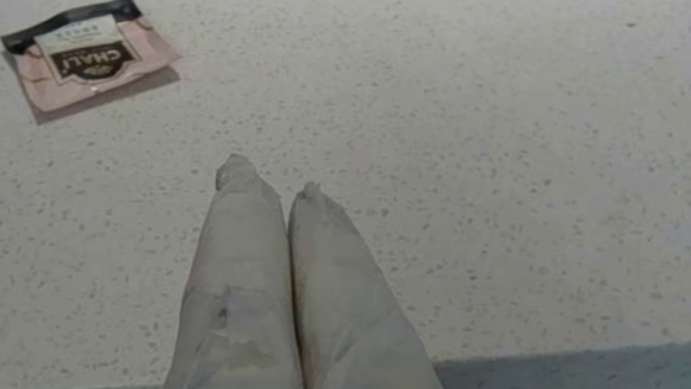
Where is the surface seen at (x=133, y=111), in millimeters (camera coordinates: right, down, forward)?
(-120, -47, 445)

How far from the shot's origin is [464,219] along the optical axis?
15.47 inches

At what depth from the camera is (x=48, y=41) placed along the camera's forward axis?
1.594 ft

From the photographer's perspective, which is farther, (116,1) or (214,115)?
(116,1)

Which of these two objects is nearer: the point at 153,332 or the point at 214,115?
the point at 153,332

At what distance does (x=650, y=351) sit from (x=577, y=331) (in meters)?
0.030

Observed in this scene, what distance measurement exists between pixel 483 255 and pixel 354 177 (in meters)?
0.077

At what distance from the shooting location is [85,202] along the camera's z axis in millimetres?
390

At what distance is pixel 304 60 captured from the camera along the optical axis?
19.10 inches

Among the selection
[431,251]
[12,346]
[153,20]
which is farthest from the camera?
[153,20]

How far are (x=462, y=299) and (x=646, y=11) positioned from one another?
0.269m

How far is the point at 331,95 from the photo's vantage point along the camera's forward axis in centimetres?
46.1

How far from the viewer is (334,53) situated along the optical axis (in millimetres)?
492

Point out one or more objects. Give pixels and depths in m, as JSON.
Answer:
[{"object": "sachet", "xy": [88, 54], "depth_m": 0.477}]

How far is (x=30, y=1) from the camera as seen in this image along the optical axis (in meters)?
0.532

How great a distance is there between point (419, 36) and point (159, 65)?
0.520 ft

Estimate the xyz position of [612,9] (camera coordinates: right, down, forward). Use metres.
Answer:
(0.161, -0.112, 0.534)

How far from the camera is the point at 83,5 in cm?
51.5
